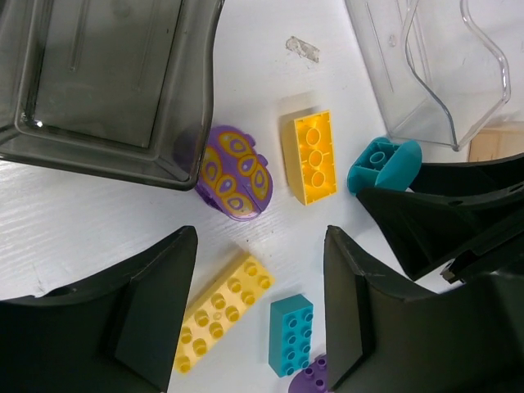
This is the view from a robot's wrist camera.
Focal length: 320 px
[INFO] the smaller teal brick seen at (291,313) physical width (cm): 4
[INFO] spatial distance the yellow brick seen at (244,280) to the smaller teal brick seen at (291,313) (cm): 5
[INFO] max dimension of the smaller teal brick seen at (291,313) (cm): 7
